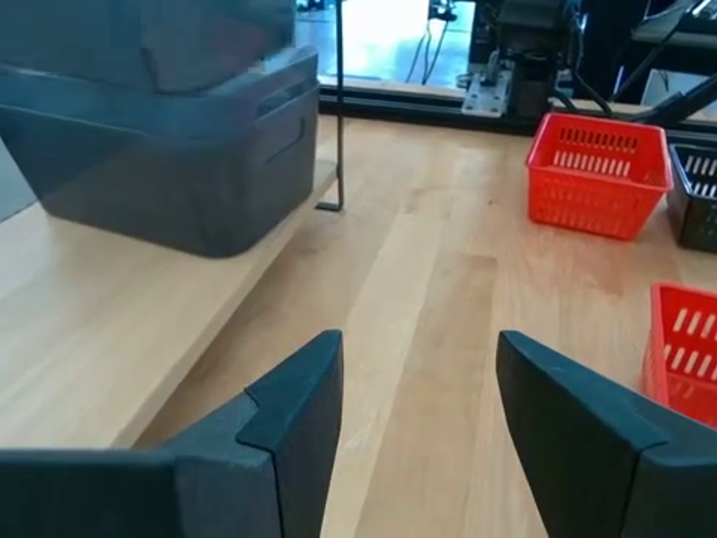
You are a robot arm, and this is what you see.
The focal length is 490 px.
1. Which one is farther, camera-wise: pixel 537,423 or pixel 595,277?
Pixel 595,277.
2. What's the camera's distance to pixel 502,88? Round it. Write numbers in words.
Twenty-seven inches.
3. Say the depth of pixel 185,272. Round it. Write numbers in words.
Twelve inches.
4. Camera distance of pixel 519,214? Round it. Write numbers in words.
Eighteen inches.
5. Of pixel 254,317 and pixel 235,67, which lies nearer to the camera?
Pixel 235,67.
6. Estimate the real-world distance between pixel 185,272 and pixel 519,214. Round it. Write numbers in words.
Twelve inches.
